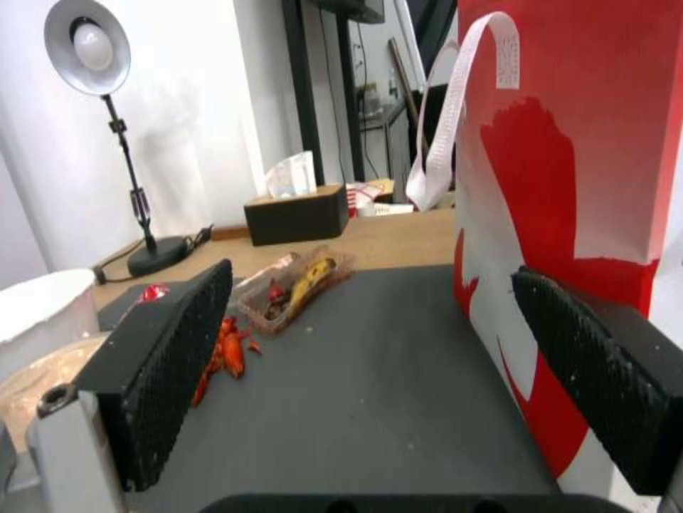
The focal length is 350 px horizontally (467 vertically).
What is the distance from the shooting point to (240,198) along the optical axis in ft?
2.925

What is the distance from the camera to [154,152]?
38.36 inches

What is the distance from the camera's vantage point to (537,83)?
20.3cm

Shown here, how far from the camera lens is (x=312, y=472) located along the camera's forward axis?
31.9 cm

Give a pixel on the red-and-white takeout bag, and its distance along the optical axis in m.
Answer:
(570, 214), 0.194 m

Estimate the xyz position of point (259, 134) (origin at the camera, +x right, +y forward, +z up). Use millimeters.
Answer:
(-216, 888, 237)

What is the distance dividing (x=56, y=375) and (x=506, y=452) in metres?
0.504

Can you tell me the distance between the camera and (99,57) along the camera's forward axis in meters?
0.613

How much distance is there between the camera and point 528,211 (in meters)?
0.234

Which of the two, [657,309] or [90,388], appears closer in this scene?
[90,388]

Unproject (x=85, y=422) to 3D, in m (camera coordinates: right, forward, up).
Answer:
(-0.050, 0.066, -0.024)

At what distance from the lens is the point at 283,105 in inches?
39.27

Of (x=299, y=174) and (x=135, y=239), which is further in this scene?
(x=135, y=239)

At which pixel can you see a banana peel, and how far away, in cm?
(298, 285), 54.3 cm

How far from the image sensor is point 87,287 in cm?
52.5

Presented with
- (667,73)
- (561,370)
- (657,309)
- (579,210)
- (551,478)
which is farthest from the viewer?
(551,478)

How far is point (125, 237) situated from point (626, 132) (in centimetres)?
125.5

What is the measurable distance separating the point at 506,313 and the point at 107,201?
1183 mm

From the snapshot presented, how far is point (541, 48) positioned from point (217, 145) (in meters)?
0.796
